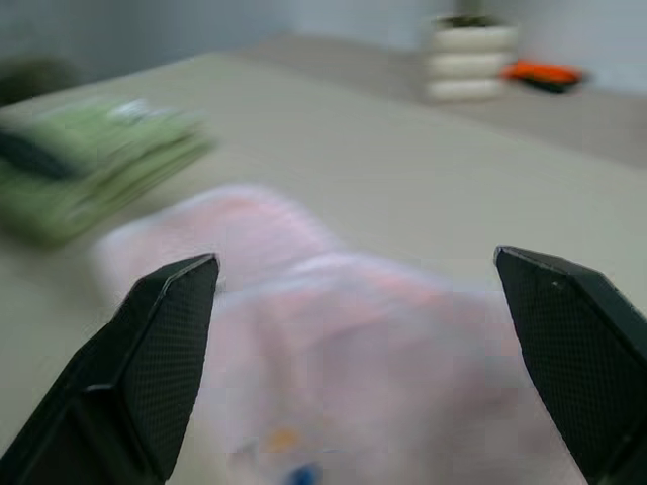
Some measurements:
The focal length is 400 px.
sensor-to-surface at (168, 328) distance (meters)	0.07
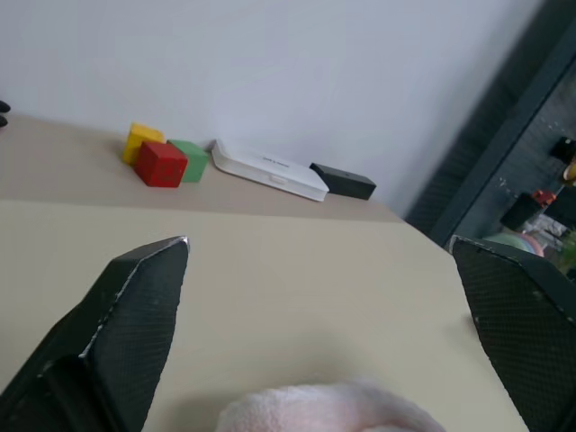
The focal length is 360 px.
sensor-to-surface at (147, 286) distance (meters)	0.08
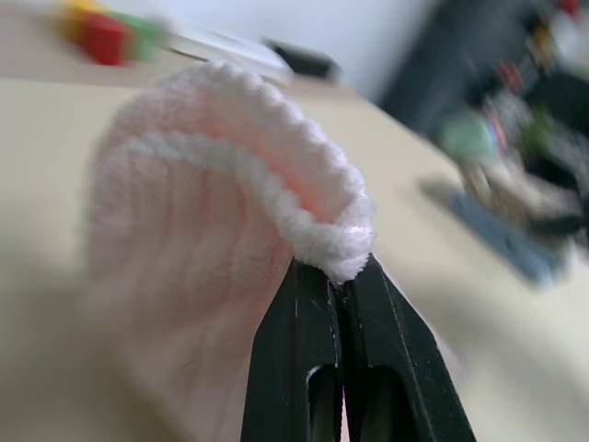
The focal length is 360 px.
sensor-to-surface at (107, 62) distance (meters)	0.39
